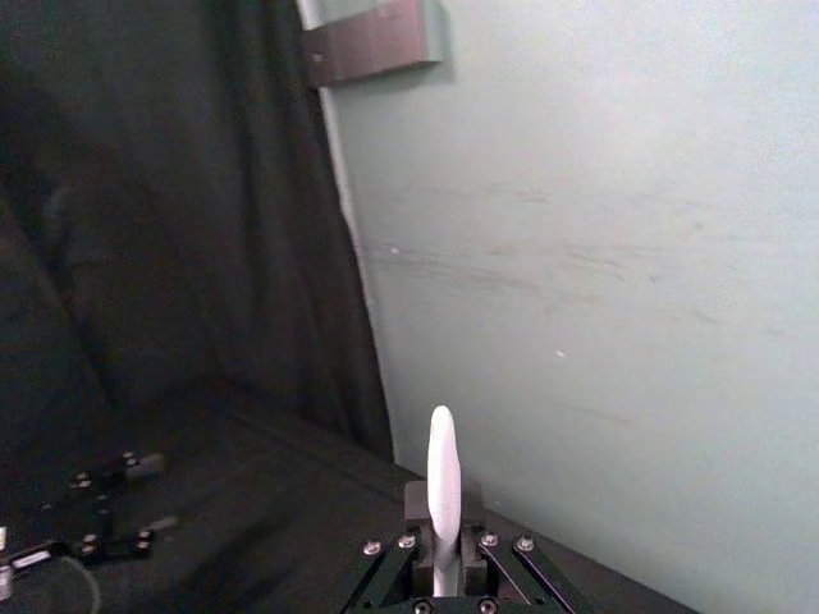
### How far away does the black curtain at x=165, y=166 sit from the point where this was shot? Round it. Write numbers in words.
eighty-two centimetres

